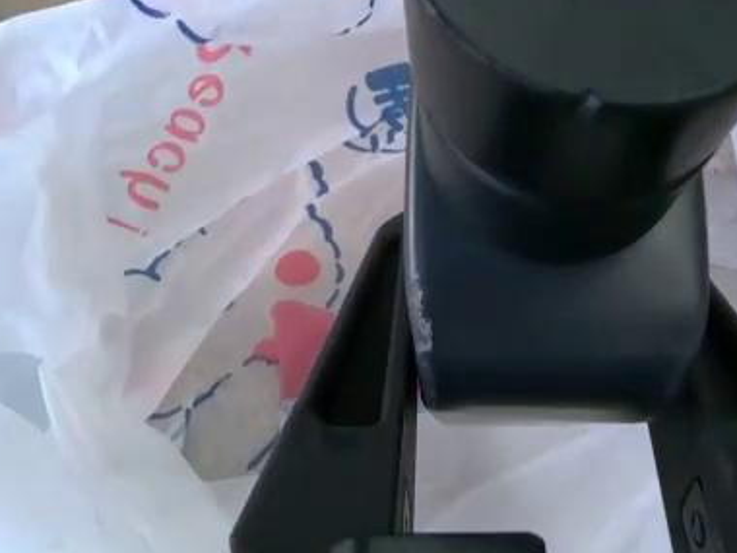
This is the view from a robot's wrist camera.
the surface at (47, 464) range from camera - 15.3 cm
proximity winner the surface at (233, 365) vs the surface at (202, 32) - the surface at (202, 32)
the surface at (70, 167) camera depth - 19.4 cm
the surface at (532, 451) z-depth - 19.9 cm
the surface at (650, 249) observed depth - 7.6 cm
the surface at (699, 284) camera depth - 7.6 cm
